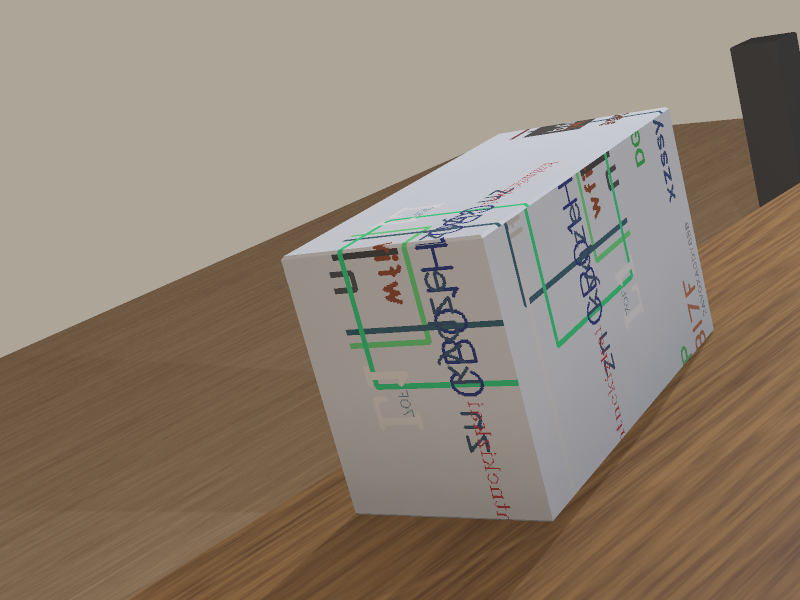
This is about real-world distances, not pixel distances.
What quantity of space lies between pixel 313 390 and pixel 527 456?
3.185 meters

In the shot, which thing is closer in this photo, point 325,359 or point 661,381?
point 325,359

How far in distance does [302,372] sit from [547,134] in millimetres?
3285

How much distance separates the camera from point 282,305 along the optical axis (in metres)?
4.473

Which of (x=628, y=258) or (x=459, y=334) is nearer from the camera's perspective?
(x=459, y=334)

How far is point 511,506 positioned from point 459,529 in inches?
0.62

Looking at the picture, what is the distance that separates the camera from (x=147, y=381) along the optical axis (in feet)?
13.106

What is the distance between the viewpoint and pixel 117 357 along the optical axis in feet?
14.366

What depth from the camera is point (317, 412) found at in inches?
129.90

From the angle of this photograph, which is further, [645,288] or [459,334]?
[645,288]

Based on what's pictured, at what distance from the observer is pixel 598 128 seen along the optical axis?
39.2 cm

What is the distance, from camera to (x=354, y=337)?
32.9 centimetres

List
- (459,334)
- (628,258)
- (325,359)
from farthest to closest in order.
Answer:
(628,258)
(325,359)
(459,334)

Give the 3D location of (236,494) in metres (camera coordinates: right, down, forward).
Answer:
(-0.377, 0.449, 2.907)

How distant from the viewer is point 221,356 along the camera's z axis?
4.048 metres

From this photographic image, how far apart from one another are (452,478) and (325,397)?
0.136 ft

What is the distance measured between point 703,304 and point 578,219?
9.1cm

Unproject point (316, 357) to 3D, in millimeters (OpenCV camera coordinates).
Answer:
(-22, 15, 339)

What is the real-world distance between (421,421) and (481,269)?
0.049 m

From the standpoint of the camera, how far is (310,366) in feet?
12.134

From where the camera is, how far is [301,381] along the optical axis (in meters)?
3.585

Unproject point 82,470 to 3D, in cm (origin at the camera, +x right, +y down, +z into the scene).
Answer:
(-84.3, 45.3, 334.4)

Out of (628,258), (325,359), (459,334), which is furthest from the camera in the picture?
(628,258)
